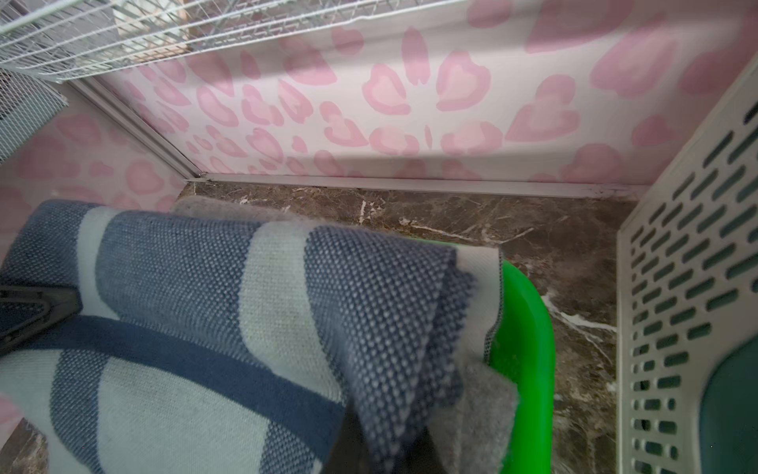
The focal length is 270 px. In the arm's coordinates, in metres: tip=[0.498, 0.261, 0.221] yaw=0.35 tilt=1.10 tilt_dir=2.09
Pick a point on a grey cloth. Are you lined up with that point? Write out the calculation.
Grey cloth: pixel (477, 437)
Spot straight below the gripper: (444, 421)
Gap right in the image ≈ 0.030 m
Gap up in the image ≈ -0.012 m
Image right, in the arm's axes = (cos(yaw), sin(yaw)) = (cos(0.35), sin(0.35)) = (0.939, 0.343)
Image up, in the arm's axes = (-sin(yaw), cos(yaw)) = (-0.343, 0.939)
Move = gap right × image right + gap up × image up = 0.030 × (0.939, 0.343) + (-0.012) × (-0.343, 0.939) = (0.032, -0.001) m
Goal = tip + move = (0.498, 0.261) + (0.032, -0.001) = (0.530, 0.260) m
Distance to move = √(0.032² + (-0.001)²) = 0.032 m
Lined up (within 0.02 m)? 0.032 ≥ 0.02, so no
